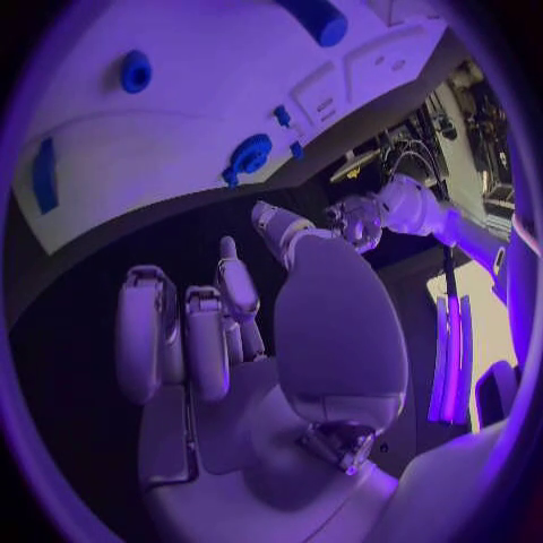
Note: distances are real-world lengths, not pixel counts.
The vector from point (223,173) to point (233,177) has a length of 1.6 centimeters.
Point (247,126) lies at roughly 13.8 centimeters from the camera.
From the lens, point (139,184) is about 10.9 centimeters away.
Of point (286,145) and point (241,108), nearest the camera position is point (241,108).
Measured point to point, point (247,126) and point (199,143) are 5.4 centimeters apart.
